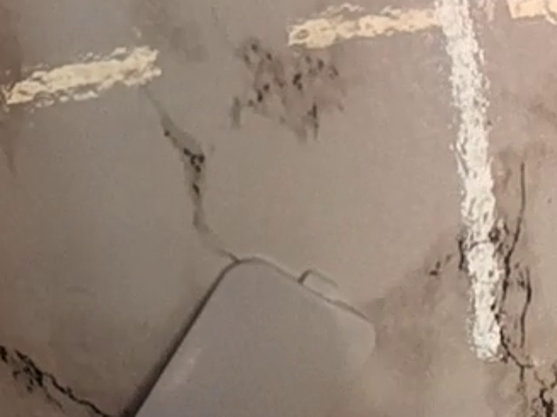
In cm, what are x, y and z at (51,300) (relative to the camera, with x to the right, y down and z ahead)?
(-3.6, 1.5, 8.6)

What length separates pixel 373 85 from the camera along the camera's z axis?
0.082m

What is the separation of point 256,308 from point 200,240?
0.014 metres

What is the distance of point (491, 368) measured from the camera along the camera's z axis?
9.6 cm

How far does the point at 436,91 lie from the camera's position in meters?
0.083

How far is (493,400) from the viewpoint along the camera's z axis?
0.098m

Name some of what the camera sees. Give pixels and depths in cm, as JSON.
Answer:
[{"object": "pale flat cover", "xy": [237, 409], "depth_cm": 9.3}]

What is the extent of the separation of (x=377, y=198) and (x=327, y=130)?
0.013 m

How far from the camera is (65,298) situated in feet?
0.283

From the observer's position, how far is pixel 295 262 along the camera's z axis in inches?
3.46

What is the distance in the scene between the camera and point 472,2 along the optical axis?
0.080 meters

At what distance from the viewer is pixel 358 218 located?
87 millimetres

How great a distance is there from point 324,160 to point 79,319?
1.81 inches

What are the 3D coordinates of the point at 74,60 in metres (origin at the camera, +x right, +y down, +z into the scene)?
(-0.029, -0.021, 0.077)

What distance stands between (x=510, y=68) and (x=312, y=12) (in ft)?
0.106
